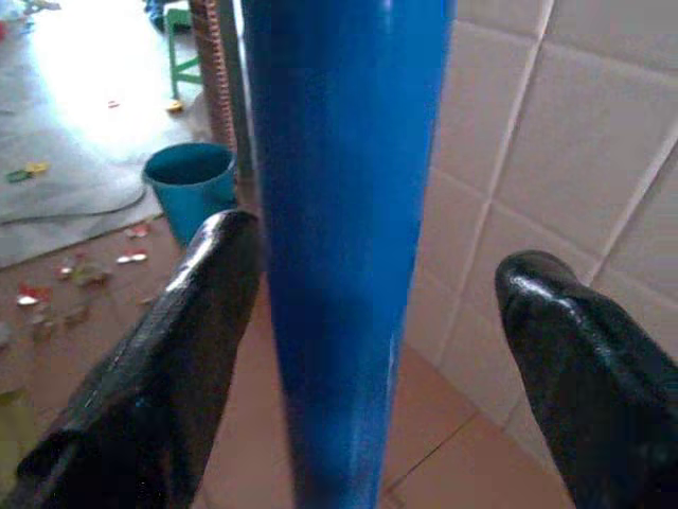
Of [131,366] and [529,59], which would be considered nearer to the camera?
[131,366]

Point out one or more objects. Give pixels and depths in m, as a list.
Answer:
- handle [340, 255]: 0.071 m

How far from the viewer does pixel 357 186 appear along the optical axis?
65 millimetres

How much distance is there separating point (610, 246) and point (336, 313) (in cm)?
62.9

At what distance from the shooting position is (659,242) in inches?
21.08

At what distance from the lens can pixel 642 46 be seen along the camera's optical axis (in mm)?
473

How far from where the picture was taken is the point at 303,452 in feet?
0.342

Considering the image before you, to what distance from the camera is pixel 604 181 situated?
0.559m

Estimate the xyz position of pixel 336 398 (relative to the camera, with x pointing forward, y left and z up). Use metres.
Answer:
(0.090, 0.001, -0.030)

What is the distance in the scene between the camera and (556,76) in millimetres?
555

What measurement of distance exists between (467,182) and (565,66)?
242 mm

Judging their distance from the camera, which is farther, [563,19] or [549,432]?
[563,19]

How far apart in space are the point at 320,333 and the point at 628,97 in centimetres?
57.4

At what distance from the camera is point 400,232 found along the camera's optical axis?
7.2 cm

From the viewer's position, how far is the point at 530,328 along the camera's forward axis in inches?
3.41

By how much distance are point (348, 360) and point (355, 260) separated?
0.023 metres

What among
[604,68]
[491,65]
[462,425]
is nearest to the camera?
[604,68]

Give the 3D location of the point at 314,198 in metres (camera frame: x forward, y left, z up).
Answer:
(0.066, 0.004, 0.008)
